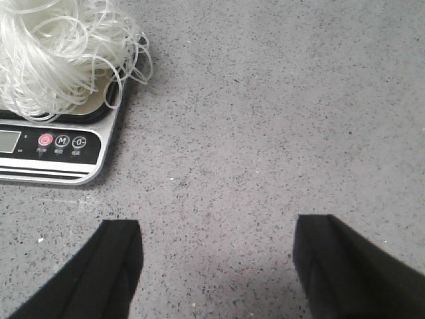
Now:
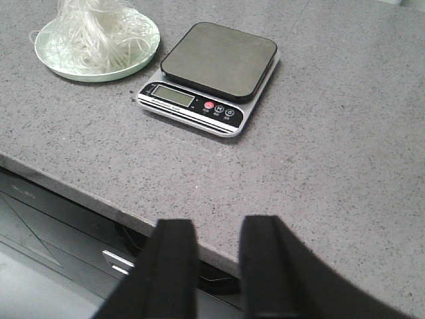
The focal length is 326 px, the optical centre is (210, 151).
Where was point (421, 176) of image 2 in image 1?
[347, 151]
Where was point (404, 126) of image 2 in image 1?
[313, 87]
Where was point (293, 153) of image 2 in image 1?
[185, 171]
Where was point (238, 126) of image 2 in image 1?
[95, 162]
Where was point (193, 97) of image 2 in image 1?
[19, 133]
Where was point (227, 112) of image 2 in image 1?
[75, 143]
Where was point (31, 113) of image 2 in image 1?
out of view
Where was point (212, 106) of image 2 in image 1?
[50, 139]
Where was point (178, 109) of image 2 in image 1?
[0, 162]
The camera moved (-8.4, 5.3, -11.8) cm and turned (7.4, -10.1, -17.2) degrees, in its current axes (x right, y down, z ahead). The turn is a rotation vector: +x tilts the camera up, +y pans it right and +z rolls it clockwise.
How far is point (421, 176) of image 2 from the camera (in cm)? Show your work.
In image 1: (347, 151)
Lens distortion: small
Corrected for the turn = (347, 151) rotated by (-7.4, 10.1, 17.2) degrees = (409, 250)
Shift in y = 250 - 176 = 74 px
Pixels from centre = 250 - 151 = 99 px
Depth = (focal length * move down - pixels from centre * move ahead) / shift = (326 * 5.3 - 99 * (-11.8)) / 74 = (1727.8 - (-1168.2)) / 74 = 2896 / 74 = 39.1 cm
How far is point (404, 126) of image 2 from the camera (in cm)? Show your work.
In image 1: (313, 87)
Lens distortion: small
Corrected for the turn = (313, 87) rotated by (-7.4, 10.1, 17.2) degrees = (388, 170)
Shift in y = 170 - 126 = 44 px
Pixels from centre = 170 - 151 = 19 px
Depth = (focal length * move down - pixels from centre * move ahead) / shift = (326 * 5.3 - 19 * (-11.8)) / 44 = (1727.8 - (-224.2)) / 44 = 1952 / 44 = 44.4 cm
